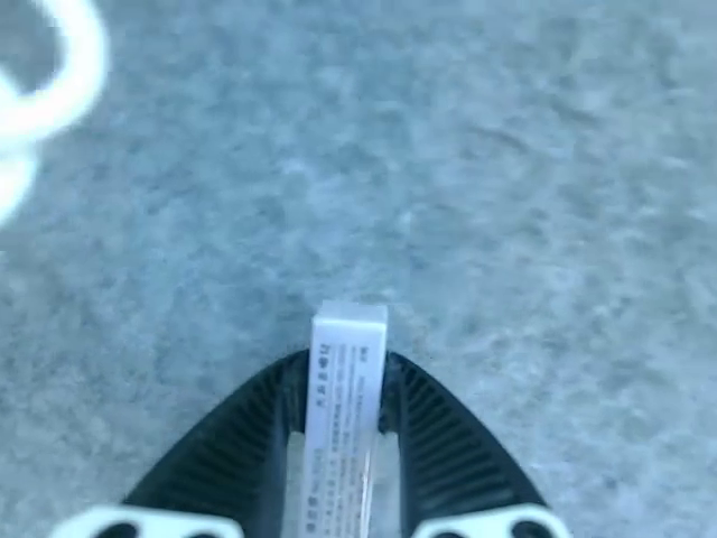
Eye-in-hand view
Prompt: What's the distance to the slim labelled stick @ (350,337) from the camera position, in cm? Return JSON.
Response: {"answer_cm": 11.3}

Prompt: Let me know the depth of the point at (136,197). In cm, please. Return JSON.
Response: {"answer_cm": 14.0}

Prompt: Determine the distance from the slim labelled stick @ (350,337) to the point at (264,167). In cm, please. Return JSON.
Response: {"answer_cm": 5.6}

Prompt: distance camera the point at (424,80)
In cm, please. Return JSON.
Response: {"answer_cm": 13.4}

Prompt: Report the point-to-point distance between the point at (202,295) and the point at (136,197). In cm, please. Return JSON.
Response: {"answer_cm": 3.2}

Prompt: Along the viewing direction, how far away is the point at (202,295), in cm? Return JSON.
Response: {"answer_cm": 14.3}

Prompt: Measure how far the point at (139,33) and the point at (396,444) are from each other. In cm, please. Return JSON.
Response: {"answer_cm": 13.2}

